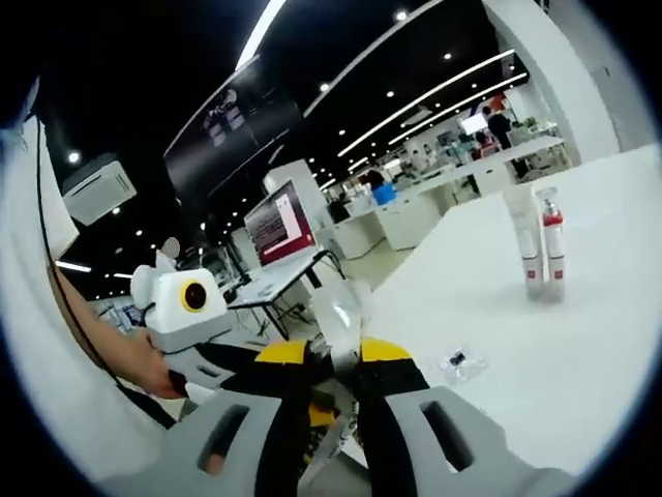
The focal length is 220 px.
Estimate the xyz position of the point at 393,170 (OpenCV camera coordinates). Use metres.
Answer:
(1.541, -1.891, 5.200)

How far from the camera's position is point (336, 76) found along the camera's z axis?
2.47 metres

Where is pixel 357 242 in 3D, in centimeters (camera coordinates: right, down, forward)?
(44.8, -3.7, 400.4)

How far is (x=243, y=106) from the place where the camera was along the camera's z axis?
1.822 ft

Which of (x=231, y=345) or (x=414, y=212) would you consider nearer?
(x=231, y=345)

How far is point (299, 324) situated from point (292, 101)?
229.5cm

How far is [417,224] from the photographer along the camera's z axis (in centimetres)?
283.1

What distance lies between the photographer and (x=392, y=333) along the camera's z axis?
41.0cm

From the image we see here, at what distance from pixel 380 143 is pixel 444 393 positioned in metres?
5.91

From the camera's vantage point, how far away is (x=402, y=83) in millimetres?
3280

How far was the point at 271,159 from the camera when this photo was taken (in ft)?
15.17

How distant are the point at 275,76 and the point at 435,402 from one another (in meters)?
0.76

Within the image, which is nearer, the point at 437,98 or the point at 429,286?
the point at 429,286

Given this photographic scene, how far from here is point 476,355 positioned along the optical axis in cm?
24.1

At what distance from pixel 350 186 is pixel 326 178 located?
67.1cm

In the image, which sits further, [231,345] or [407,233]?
[407,233]

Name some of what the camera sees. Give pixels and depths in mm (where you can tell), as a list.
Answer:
- sachet (339, 311)
- red collar (553, 220)
- small dark packet (461, 361): 248 mm
- tabletop (580, 352)

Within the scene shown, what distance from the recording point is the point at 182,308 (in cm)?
13.6
